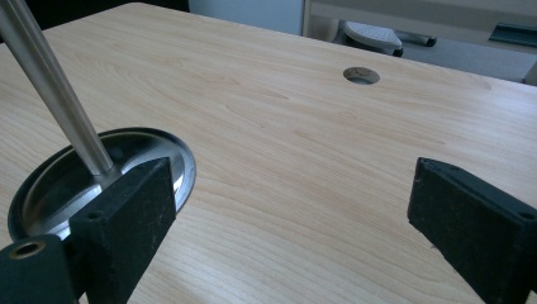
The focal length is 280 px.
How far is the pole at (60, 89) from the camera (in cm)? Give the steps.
True size ≈ 1.8 cm
Edges: (43, 99), (70, 84)
Size in the image = √((70 - 43)² + (99 - 84)²) = 31 px
Depth = focal length × true size / size in the image = 280 × 1.8 / 31 = 16.3 cm
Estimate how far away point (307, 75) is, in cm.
38.1
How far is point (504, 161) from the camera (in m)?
0.26
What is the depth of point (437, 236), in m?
0.08
